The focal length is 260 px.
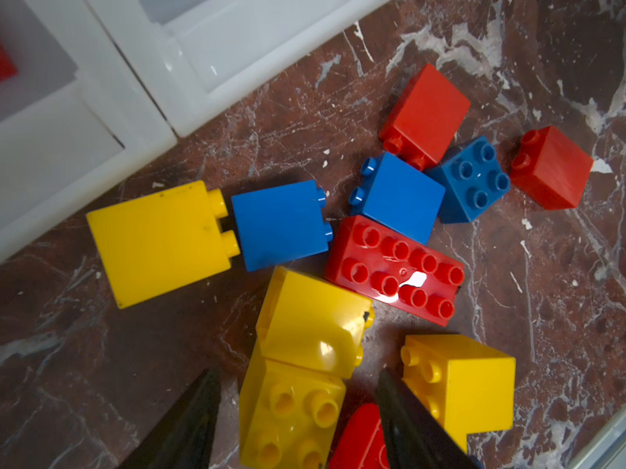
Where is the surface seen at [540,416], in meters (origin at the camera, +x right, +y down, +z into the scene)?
(0.147, 0.110, 0.180)

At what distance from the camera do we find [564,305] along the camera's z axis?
0.186 metres

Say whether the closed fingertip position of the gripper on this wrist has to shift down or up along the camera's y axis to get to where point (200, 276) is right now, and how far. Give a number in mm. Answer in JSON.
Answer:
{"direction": "up", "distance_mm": 36}

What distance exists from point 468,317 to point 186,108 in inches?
7.05

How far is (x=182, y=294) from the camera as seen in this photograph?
0.392 feet

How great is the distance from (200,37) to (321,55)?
0.075m

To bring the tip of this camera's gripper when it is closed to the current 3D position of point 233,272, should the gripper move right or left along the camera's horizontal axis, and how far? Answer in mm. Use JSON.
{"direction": "left", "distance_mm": 33}

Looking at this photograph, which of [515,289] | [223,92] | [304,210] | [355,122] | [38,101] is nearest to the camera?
[38,101]

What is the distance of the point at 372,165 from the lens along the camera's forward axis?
13.3cm

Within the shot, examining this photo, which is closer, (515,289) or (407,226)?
(407,226)

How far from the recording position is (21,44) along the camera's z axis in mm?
100

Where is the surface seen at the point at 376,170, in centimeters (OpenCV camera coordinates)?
(3.1, -3.0, 13.2)

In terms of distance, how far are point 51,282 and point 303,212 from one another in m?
0.111

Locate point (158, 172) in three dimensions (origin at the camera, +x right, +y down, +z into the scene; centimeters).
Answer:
(-7.1, -2.6, 11.7)

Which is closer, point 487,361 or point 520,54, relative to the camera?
point 487,361

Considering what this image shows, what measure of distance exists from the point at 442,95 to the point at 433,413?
14.6 cm

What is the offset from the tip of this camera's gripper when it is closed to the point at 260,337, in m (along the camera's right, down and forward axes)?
(-0.015, -0.012, 0.011)

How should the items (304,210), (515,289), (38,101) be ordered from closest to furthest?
(38,101)
(304,210)
(515,289)

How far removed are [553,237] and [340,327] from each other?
16.9 cm

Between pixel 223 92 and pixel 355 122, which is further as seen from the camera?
pixel 355 122

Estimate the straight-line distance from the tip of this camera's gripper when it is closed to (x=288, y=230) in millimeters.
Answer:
57

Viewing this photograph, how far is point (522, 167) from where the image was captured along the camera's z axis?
0.164 metres

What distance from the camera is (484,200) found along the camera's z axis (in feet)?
0.461

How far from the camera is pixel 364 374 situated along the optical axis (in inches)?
5.73

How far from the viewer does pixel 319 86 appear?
0.138 m

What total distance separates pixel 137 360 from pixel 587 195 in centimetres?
28.9

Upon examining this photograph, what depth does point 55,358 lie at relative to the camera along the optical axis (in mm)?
106
